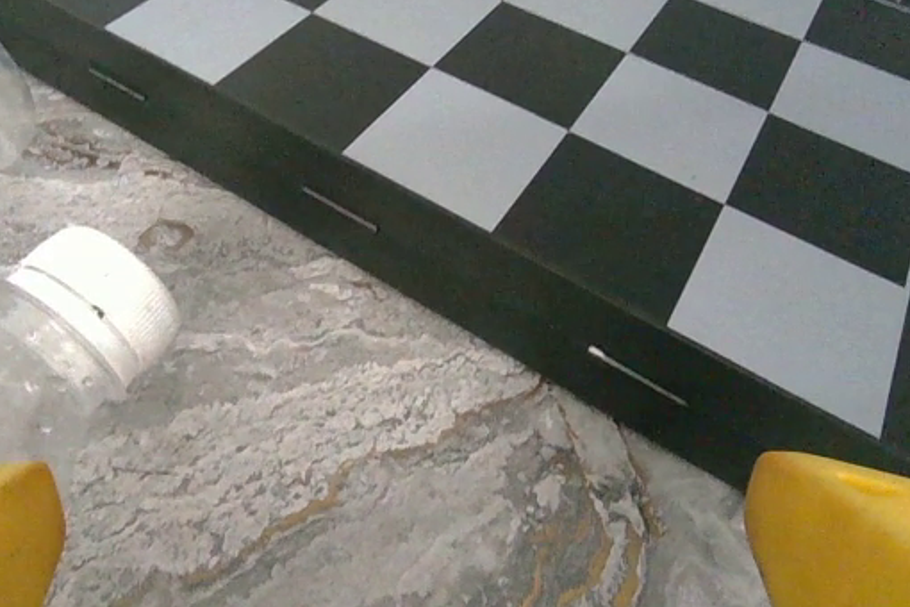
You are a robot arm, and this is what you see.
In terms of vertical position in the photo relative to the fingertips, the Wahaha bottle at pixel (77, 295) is further up.
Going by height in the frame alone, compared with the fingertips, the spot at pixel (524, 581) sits lower.
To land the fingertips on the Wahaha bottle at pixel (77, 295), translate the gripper 61 millimetres left, 6 millimetres up and 42 millimetres forward.
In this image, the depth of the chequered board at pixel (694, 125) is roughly 176 millimetres.
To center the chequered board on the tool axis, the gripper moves 74 millimetres right and 21 millimetres up.
